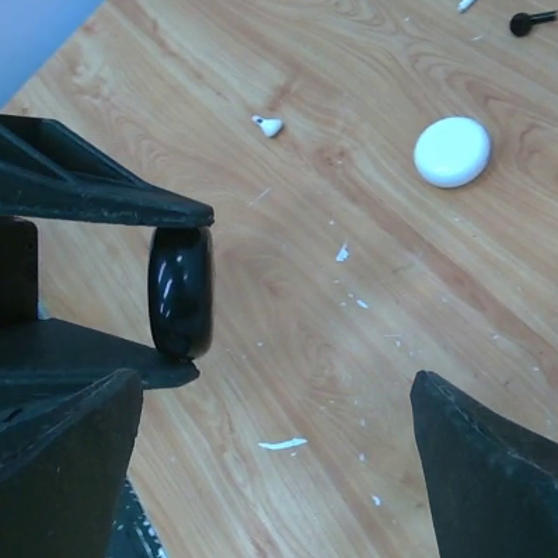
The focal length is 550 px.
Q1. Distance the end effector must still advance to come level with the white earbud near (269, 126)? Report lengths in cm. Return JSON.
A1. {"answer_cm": 32.1}

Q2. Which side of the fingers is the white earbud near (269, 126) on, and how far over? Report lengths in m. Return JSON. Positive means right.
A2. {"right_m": -0.017}

